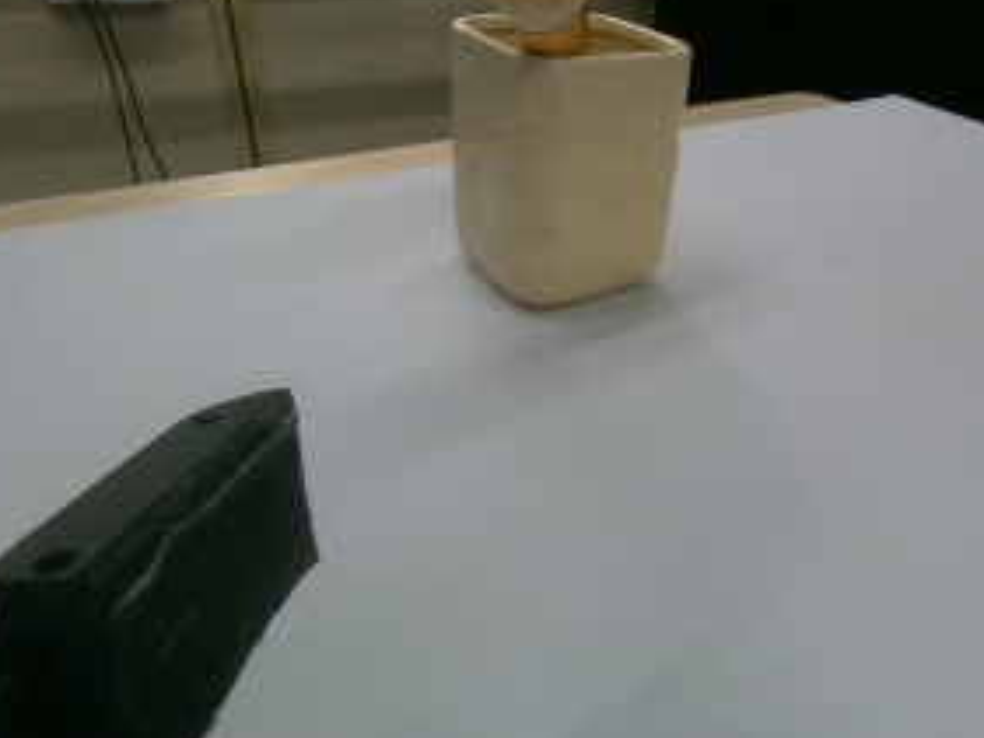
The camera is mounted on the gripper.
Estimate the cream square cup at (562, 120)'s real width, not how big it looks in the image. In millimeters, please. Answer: 94
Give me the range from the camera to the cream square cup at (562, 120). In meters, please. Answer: 0.285
